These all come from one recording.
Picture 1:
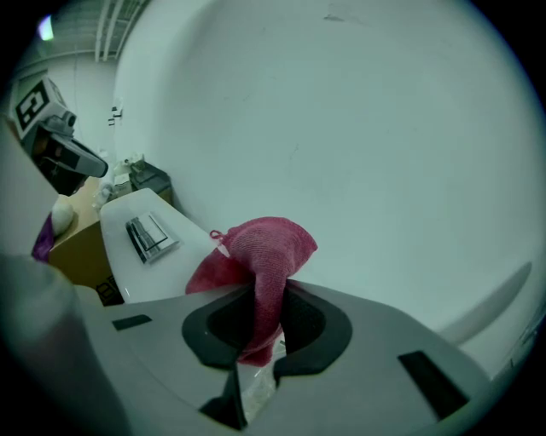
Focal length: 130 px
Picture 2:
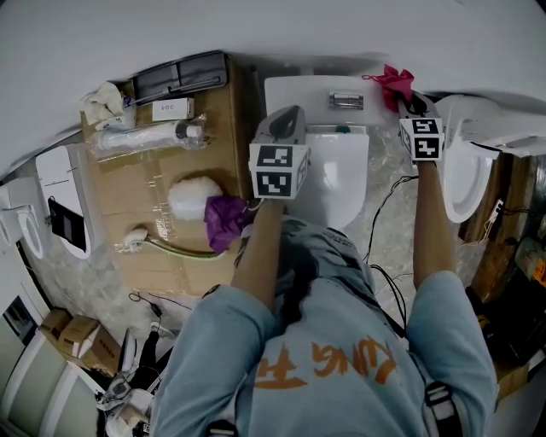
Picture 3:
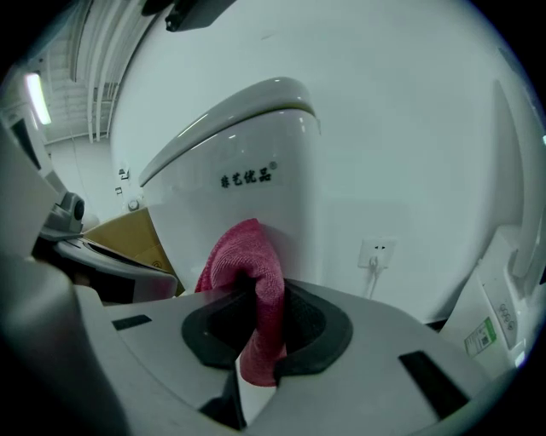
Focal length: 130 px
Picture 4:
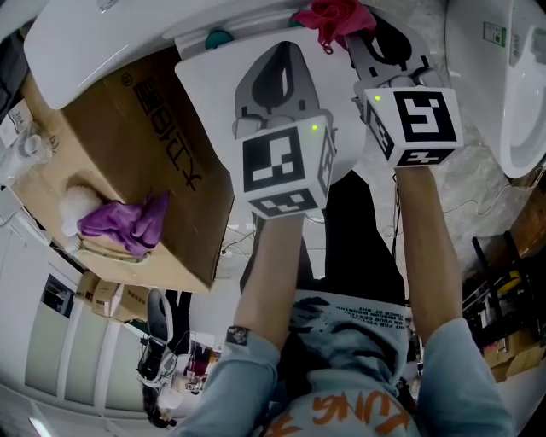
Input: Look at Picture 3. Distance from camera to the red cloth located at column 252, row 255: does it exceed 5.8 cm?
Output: Yes.
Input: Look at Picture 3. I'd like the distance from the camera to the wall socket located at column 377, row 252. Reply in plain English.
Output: The wall socket located at column 377, row 252 appears at a camera distance of 25.8 cm.
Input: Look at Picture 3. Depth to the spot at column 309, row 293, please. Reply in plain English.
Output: The spot at column 309, row 293 sits 7.3 cm from the camera.
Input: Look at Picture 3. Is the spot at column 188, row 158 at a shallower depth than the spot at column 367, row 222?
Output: Yes.
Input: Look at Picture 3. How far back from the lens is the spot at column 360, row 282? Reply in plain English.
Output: Seen from the camera, the spot at column 360, row 282 lies at a depth of 29.7 cm.
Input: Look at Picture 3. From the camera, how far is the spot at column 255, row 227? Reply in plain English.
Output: The camera sees the spot at column 255, row 227 at a depth of 10.8 cm.
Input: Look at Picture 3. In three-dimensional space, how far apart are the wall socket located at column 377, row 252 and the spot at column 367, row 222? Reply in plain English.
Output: The distance separating the wall socket located at column 377, row 252 and the spot at column 367, row 222 is roughly 8.7 cm.
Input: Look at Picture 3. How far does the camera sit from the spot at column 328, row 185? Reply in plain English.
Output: Seen from the camera, the spot at column 328, row 185 lies at a depth of 25.6 cm.
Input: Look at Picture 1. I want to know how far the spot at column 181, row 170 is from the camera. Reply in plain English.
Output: The estimated depth of the spot at column 181, row 170 from the camera is 30.4 cm.
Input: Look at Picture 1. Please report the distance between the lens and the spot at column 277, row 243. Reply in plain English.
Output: Relative to the camera, the spot at column 277, row 243 sits at a depth of 9.6 cm.
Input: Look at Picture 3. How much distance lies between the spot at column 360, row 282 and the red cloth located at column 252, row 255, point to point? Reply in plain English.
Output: The spot at column 360, row 282 and the red cloth located at column 252, row 255 sit about 36.9 cm from each other.
